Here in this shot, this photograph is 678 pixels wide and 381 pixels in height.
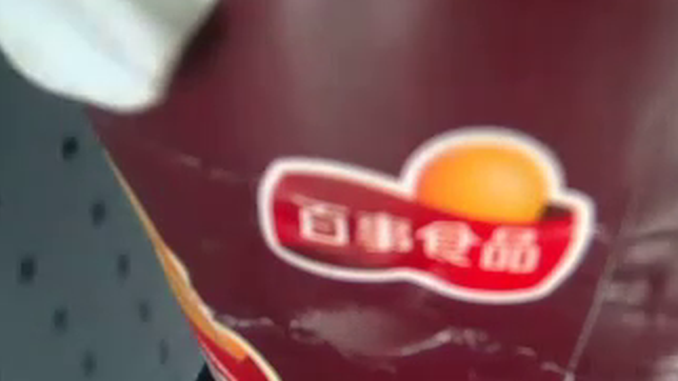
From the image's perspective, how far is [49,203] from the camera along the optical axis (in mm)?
184

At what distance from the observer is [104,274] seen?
0.210m

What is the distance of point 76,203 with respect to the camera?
0.192 meters

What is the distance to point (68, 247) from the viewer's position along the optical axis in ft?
0.639

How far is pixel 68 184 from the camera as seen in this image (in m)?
0.188

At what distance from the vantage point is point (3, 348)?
18.8cm

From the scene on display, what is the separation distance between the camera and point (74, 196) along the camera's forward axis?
0.626 feet
